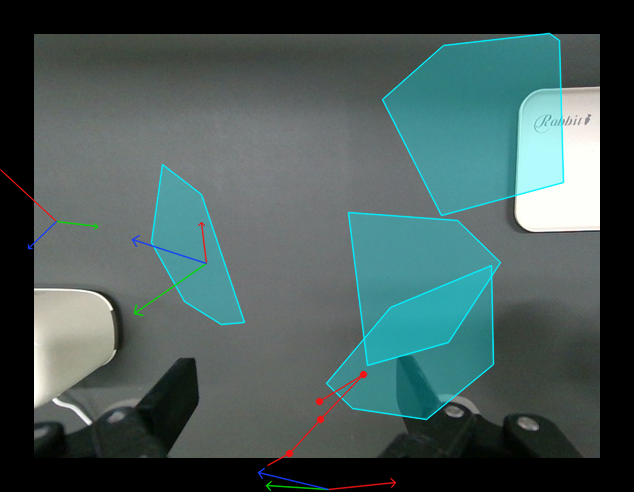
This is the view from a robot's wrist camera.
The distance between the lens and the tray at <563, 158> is 543 mm.
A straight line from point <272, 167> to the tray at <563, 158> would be 466 mm long.
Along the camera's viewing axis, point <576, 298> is 573 mm out.
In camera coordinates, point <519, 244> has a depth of 564 mm.
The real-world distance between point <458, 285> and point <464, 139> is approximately 238 mm.
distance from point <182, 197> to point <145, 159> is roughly 84 mm
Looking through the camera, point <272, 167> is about 554 mm away.
